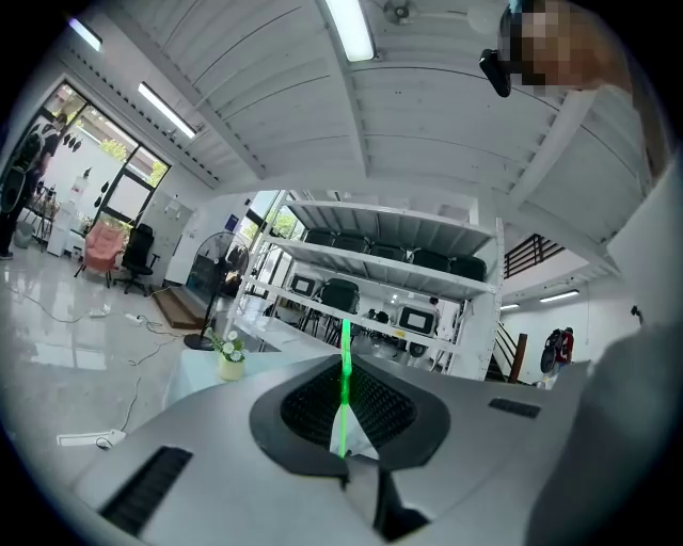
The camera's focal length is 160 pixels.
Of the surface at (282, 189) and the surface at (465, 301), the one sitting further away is the surface at (282, 189).
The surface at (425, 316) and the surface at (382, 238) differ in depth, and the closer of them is the surface at (425, 316).
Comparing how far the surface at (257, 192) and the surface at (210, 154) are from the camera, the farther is the surface at (257, 192).
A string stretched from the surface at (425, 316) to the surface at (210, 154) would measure 4.46 m.
